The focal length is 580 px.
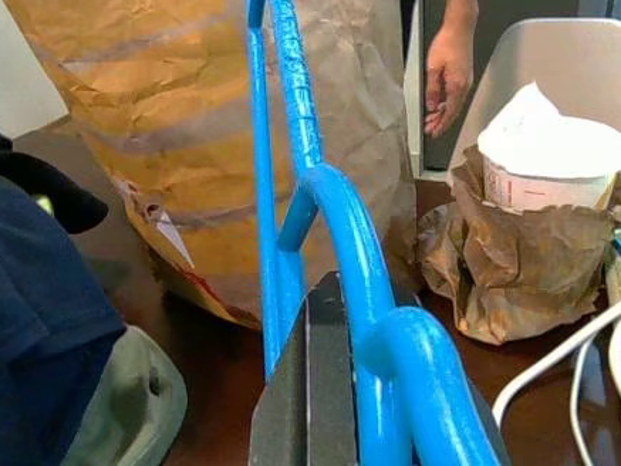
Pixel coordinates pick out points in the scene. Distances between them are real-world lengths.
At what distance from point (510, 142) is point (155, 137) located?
197 mm

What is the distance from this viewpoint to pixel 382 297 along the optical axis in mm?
72

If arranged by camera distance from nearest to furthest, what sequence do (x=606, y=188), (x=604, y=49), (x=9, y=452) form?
(x=9, y=452), (x=606, y=188), (x=604, y=49)

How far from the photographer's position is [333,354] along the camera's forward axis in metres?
0.075

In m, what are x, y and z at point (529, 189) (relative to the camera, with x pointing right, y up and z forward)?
(0.120, 0.024, 0.316)

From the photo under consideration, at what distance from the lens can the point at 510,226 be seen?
0.324m

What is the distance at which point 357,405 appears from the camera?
6.7 cm

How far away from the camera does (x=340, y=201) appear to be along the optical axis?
8.4 centimetres

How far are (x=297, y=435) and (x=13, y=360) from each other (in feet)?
0.803

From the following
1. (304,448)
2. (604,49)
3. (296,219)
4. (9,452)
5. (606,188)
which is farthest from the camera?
(604,49)

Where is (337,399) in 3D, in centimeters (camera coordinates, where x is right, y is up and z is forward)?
(0.3, -2.0, 6.9)

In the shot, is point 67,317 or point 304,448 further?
point 67,317

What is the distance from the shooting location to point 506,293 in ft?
1.134

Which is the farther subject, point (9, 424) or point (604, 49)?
point (604, 49)

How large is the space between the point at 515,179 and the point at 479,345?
0.357ft

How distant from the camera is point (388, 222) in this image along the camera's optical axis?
35.4cm

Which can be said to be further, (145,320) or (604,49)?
(604,49)

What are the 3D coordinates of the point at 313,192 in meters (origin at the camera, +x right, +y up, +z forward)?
(0.000, 0.007, 0.096)

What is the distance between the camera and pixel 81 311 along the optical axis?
1.019 feet

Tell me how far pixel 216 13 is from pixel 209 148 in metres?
0.066

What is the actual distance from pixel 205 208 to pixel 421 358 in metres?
0.264

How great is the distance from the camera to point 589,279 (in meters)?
0.347

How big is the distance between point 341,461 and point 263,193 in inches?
5.08
